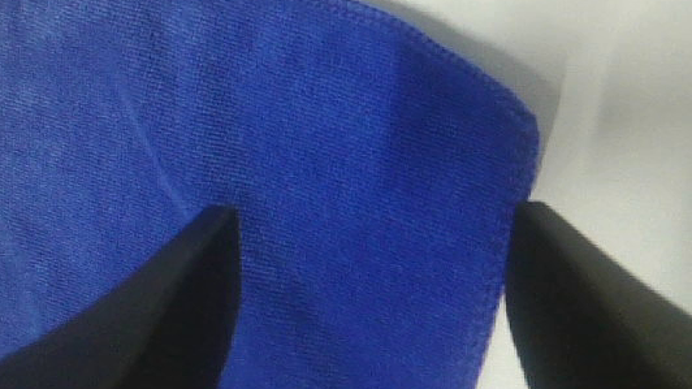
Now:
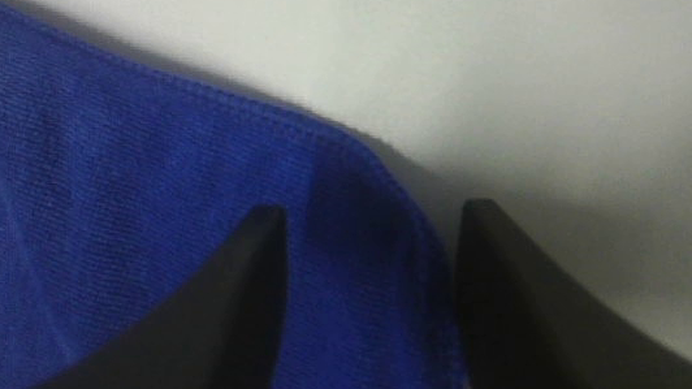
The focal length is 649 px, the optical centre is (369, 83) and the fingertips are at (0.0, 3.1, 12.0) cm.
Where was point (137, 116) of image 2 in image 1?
[227, 9]
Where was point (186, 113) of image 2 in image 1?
[269, 3]
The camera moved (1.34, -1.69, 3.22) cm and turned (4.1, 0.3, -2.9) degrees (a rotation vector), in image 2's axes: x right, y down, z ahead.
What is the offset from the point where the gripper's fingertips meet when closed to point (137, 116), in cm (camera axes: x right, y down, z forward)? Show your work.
Match in image 1: (227, 9)
Lens distortion: small
With the camera's turn undone = (227, 9) rotated by (-4.1, -0.3, 2.9) degrees = (227, 49)
Disparity in x = 227 - 137 = 90 px
Pixels from centre = 227 - 369 = -142 px
Depth = (focal length * move right - pixels from centre * move ahead) / disparity = (649 * 1.34 - (-142) * 3.22) / 90 = (869.66 - (-457.24)) / 90 = 1326.9 / 90 = 14.7 cm
Right of the camera = (x - centre x) * depth / focal length = (137 - 369) * 14.7 / 649 = -5.3 cm
Down from the camera = (y - centre y) * depth / focal length = (116 - 83) * 14.7 / 649 = 0.7 cm
From the fingertips = (right, down, depth) - fingertips = (-5.3, 0.7, 14.7) - (0.0, 3.1, 12.0) = (-5.3, -2.4, 2.7) cm
Between the fingers? no
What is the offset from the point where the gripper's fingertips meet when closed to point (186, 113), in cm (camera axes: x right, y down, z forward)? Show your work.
Match in image 1: (269, 3)
Lens distortion: small
With the camera's turn undone = (269, 3) rotated by (-4.1, -0.3, 2.9) degrees = (269, 45)
Disparity in x = 269 - 186 = 83 px
Pixels from centre = 269 - 369 = -100 px
Depth = (focal length * move right - pixels from centre * move ahead) / disparity = (649 * 1.34 - (-100) * 3.22) / 83 = (869.66 - (-322)) / 83 = 1191.66 / 83 = 14.4 cm
Right of the camera = (x - centre x) * depth / focal length = (186 - 369) * 14.4 / 649 = -4.1 cm
Down from the camera = (y - centre y) * depth / focal length = (113 - 83) * 14.4 / 649 = 0.7 cm
From the fingertips = (right, down, depth) - fingertips = (-4.1, 0.7, 14.4) - (0.0, 3.1, 12.0) = (-4.1, -2.4, 2.4) cm
Between the fingers? no
